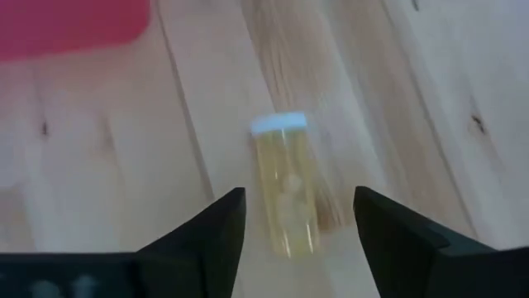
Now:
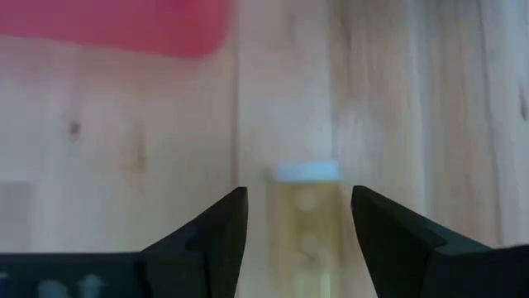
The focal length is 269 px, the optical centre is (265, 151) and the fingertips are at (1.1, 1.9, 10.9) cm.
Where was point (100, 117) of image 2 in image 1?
[64, 112]
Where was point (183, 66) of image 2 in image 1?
[121, 53]
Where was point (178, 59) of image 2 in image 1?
[114, 48]
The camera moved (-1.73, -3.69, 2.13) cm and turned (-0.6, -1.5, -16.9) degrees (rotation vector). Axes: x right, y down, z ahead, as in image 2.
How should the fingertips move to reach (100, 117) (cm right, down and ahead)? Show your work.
Match in image 1: (64, 112)
Lens distortion: small
With the camera's turn undone = (64, 112) rotated by (0.6, 1.5, 16.9) degrees = (94, 55)
Shift in y = 55 − 117 = -62 px
Pixels from centre = 55 − 151 = -96 px
Depth = (focal length × move down − pixels from centre × move ahead) / shift = (269 × (-3.69) − (-96) × 2.13) / (-62) = (-992.61 − (-204.48)) / (-62) = -788.13 / (-62) = 12.7 cm
Right of the camera = (x − centre x) × depth / focal length = (100 − 265) × 12.7 / 269 = -7.8 cm
Down from the camera = (y − centre y) × depth / focal length = (117 − 151) × 12.7 / 269 = -1.6 cm
From the fingertips = (right, down, depth) − fingertips = (-7.8, -1.6, 12.7) − (1.1, 1.9, 10.9) = (-8.9, -3.5, 1.8) cm
Is that point where the fingertips would close? no
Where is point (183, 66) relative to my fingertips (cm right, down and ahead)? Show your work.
Match in image 1: (121, 53)
Lens distortion: small
With the camera's turn undone = (121, 53) rotated by (0.6, 1.5, 16.9) degrees = (164, 15)
Shift in y = 15 − 66 = -51 px
Pixels from centre = 15 − 151 = -136 px
Depth = (focal length × move down − pixels from centre × move ahead) / shift = (269 × (-3.69) − (-136) × 2.13) / (-51) = (-992.61 − (-289.68)) / (-51) = -702.93 / (-51) = 13.8 cm
Right of the camera = (x − centre x) × depth / focal length = (183 − 265) × 13.8 / 269 = -4.2 cm
Down from the camera = (y − centre y) × depth / focal length = (66 − 151) × 13.8 / 269 = -4.4 cm
From the fingertips = (right, down, depth) − fingertips = (-4.2, -4.4, 13.8) − (1.1, 1.9, 10.9) = (-5.3, -6.3, 2.9) cm
Is that point where the fingertips would close? no
